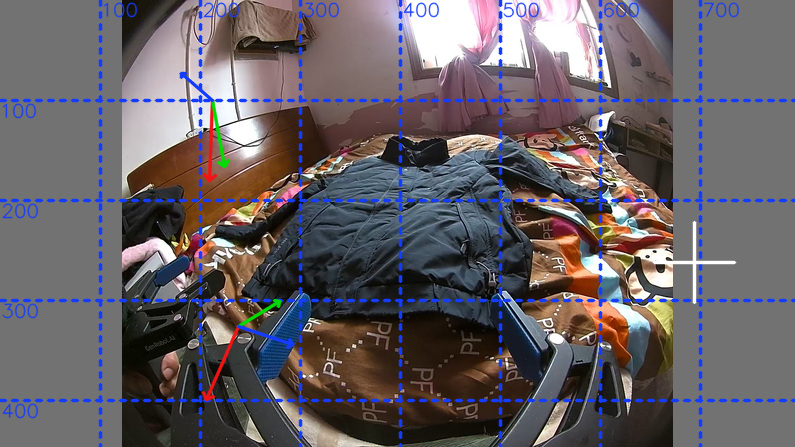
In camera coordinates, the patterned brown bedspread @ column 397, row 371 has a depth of 0.19m.
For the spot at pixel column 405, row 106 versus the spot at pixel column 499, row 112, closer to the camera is the spot at pixel column 499, row 112.
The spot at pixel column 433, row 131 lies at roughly 1.41m from the camera.
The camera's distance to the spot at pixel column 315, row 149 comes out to 1.53m.
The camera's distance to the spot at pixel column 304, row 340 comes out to 0.23m.
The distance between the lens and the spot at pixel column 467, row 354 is 0.20m.
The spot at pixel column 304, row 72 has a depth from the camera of 1.33m.
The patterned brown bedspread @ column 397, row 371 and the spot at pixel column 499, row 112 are 1.54m apart.
